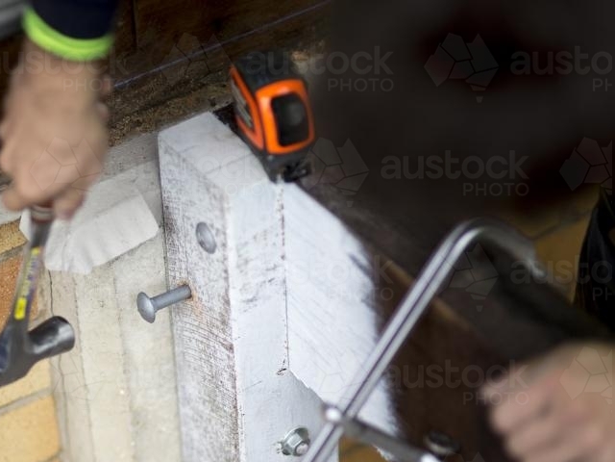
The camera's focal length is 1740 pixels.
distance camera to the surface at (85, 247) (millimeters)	1751
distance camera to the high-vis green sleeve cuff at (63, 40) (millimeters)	1459
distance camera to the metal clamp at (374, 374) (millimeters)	1530
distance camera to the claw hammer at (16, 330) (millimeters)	1633
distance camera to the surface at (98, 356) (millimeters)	1865
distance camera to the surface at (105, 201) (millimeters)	1755
